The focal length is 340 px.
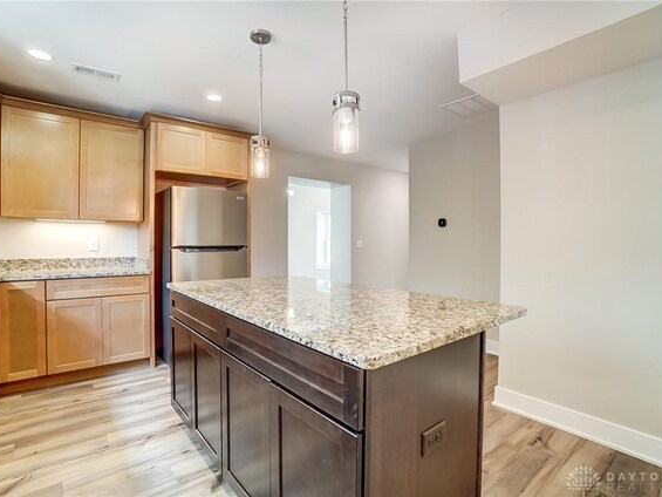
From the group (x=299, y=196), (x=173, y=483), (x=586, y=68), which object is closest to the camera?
(x=173, y=483)

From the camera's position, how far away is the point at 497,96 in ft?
7.67

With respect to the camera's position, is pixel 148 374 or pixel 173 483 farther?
pixel 148 374

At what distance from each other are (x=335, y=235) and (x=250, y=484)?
4436mm

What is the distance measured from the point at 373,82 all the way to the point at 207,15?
1.30 m

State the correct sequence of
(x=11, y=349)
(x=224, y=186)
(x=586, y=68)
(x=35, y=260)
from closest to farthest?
1. (x=586, y=68)
2. (x=11, y=349)
3. (x=35, y=260)
4. (x=224, y=186)

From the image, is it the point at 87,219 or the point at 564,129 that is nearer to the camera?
the point at 564,129

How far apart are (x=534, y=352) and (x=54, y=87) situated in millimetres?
4117

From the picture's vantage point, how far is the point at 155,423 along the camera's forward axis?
219 centimetres

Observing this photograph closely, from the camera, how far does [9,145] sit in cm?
264

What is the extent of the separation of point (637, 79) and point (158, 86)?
10.4 ft

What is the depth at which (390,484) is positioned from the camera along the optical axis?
937mm

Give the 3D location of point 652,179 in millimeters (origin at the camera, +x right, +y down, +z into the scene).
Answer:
(1763, -378, 1927)

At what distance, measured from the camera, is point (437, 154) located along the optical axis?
13.6ft

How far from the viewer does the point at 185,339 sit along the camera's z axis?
1950 mm

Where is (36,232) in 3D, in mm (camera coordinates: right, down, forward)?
(-2695, -145, 3029)

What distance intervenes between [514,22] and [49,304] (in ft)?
12.2

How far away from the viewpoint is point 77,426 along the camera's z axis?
2.15 metres

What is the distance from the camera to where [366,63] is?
2373mm

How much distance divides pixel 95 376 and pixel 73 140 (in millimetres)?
2083

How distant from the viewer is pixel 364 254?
554 centimetres

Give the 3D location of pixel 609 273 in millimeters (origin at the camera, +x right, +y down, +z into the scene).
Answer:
(1650, 149, 2070)

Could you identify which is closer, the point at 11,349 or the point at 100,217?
the point at 11,349
